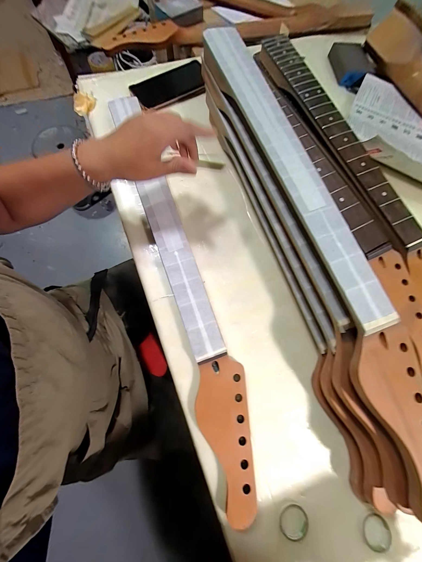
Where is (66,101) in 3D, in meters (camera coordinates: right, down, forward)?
(-1.051, -1.310, 1.513)

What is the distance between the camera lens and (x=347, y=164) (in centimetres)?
34.0

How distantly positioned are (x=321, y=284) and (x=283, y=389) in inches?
6.16

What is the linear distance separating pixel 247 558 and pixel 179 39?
0.999m

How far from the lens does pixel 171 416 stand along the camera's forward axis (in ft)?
1.586

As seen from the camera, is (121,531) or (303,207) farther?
(121,531)

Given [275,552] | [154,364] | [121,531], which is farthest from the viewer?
[121,531]

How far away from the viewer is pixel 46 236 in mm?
1135

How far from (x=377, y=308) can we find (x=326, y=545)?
287 mm

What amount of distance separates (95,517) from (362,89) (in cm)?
157.0

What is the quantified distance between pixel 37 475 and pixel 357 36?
968 mm

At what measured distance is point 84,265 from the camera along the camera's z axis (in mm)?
1117

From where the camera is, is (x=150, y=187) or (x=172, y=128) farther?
(x=150, y=187)

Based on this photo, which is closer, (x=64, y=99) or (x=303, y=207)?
(x=303, y=207)

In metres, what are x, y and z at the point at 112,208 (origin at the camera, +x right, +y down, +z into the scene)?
(-0.576, -0.422, 1.215)

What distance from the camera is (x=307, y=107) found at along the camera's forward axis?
375 mm

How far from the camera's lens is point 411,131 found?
41.2cm

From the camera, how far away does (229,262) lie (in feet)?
1.099

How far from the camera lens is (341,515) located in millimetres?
254

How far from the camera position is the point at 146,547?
803mm

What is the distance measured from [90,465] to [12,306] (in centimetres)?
34.9

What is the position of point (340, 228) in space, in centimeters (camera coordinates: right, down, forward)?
(15.0, -6.1, 24.1)

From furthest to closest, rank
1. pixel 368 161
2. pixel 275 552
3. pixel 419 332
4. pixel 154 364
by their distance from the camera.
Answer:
pixel 154 364, pixel 368 161, pixel 419 332, pixel 275 552
